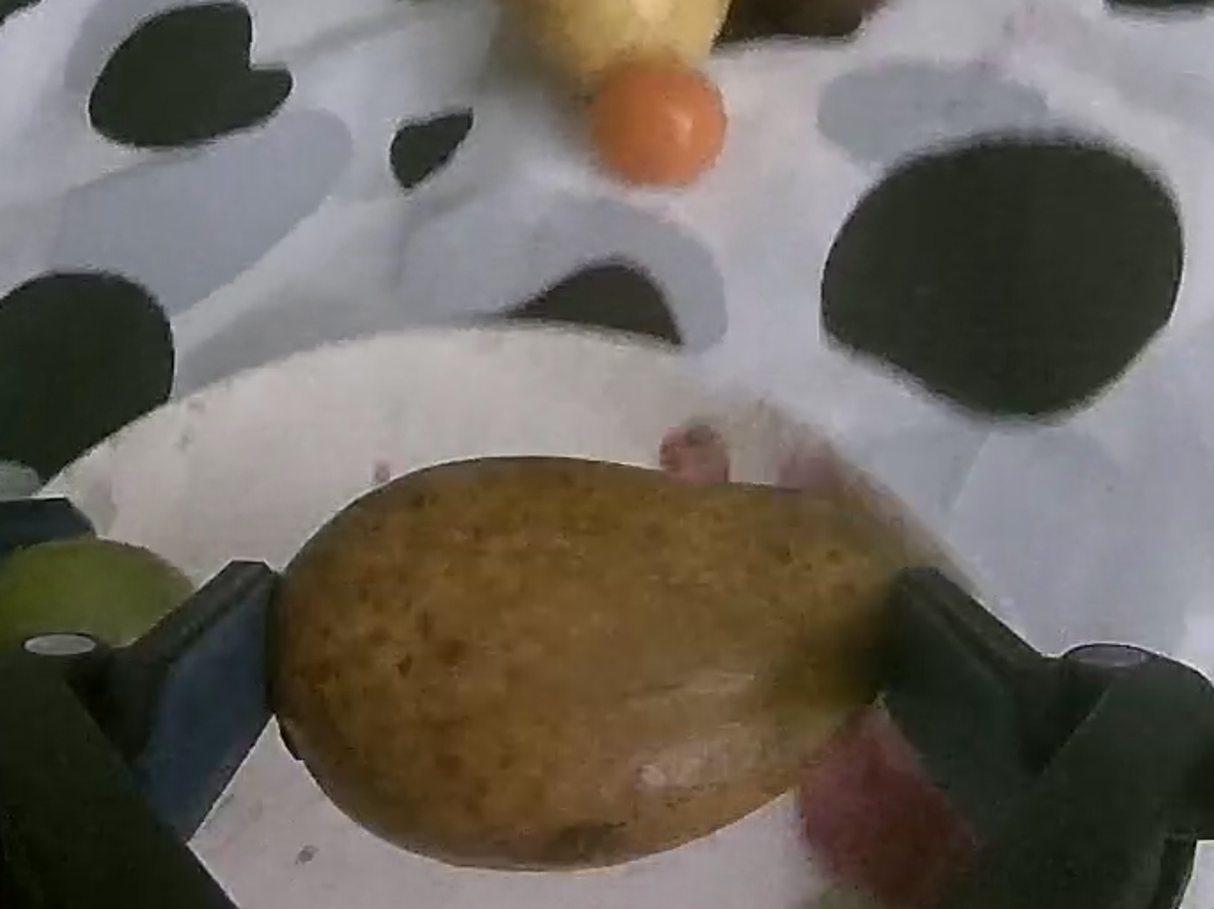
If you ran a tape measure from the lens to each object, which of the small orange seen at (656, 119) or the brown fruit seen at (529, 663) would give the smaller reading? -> The brown fruit
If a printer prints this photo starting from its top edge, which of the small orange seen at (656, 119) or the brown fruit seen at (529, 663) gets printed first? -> The small orange
